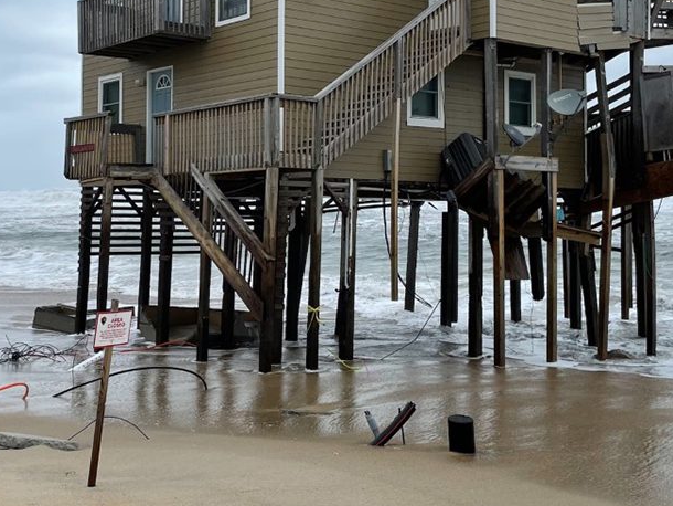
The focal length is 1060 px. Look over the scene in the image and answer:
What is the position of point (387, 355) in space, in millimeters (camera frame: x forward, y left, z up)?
(18454, -846, -1717)

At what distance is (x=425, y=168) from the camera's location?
18.8m

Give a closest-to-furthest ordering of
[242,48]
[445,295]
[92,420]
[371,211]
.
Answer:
[92,420], [242,48], [445,295], [371,211]

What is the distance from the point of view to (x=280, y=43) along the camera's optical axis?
673 inches

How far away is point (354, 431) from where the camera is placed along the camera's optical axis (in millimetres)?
11410

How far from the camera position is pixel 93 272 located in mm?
43635

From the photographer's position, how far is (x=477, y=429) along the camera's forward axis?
11.8 m

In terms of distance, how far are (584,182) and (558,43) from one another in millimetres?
3438

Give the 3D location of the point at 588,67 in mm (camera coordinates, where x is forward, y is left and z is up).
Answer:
(21260, -4873, 3616)

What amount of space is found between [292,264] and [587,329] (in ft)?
20.4

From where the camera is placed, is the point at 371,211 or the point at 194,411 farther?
the point at 371,211

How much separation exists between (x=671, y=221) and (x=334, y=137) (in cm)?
4345

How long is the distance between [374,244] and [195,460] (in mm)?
43525

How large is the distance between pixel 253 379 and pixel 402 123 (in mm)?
5595

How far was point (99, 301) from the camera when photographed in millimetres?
15427

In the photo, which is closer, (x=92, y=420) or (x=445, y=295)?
(x=92, y=420)

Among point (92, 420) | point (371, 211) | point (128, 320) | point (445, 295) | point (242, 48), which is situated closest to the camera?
point (128, 320)

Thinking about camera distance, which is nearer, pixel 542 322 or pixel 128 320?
pixel 128 320

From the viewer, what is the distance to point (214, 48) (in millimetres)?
18413

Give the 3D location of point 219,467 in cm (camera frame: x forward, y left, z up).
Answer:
(906, 100, -181)

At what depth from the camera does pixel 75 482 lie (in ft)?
26.1

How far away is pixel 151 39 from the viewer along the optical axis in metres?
18.5

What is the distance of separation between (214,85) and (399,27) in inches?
136
